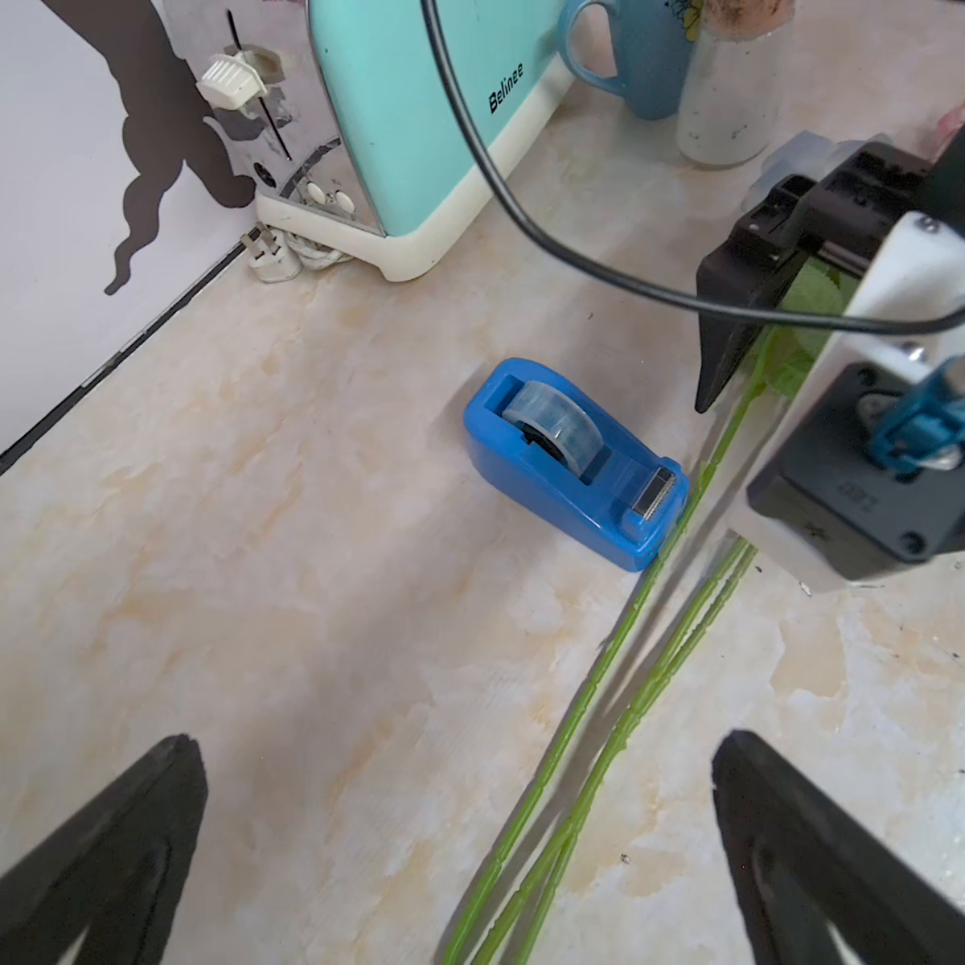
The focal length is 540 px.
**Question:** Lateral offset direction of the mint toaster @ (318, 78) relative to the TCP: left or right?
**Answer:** left

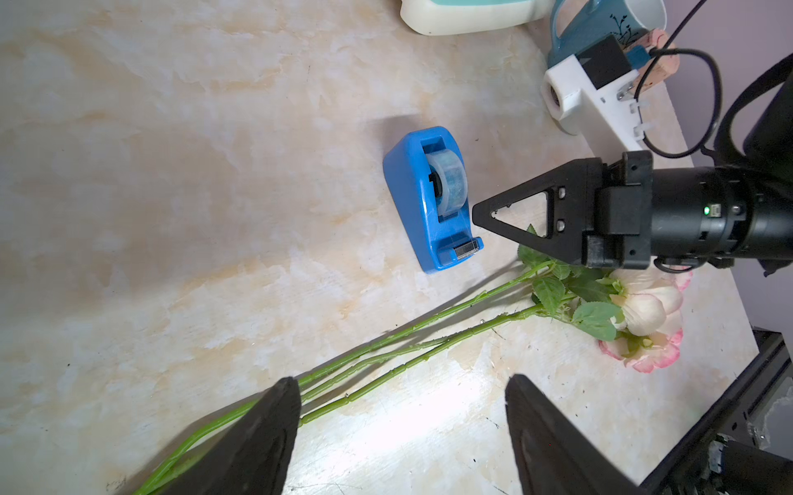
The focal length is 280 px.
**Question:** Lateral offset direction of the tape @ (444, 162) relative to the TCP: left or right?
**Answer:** right

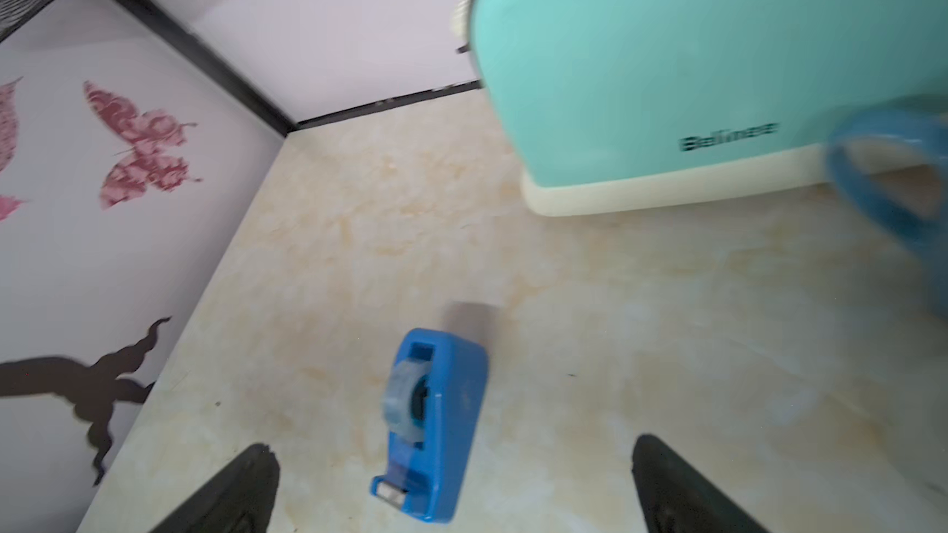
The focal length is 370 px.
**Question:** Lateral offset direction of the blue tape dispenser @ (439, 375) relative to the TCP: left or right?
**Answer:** left

